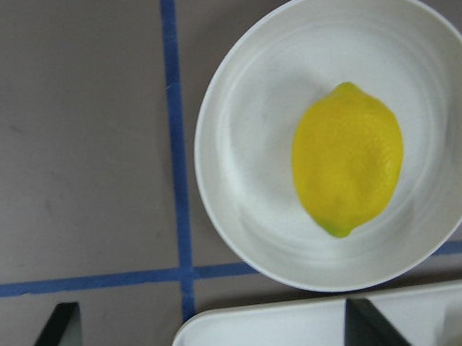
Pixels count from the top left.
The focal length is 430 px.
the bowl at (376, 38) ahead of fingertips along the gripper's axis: 14 centimetres
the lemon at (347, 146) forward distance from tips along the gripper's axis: 9 centimetres
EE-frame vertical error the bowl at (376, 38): 12 centimetres up
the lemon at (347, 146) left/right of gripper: right
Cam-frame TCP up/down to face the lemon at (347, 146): up
